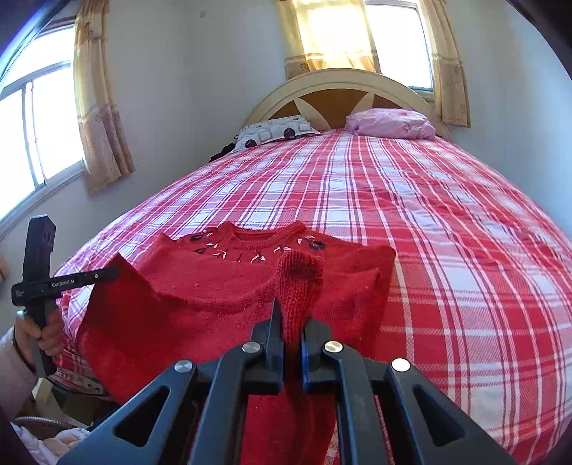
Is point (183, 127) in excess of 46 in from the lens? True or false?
true
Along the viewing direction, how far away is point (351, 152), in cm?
Around 87.8 cm.
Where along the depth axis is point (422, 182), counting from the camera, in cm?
I'd say 51.3 cm.
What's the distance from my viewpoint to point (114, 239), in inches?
Estimated at 21.5 in.
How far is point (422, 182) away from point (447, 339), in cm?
Just about 49.1 cm.
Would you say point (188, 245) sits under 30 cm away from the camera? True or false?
false
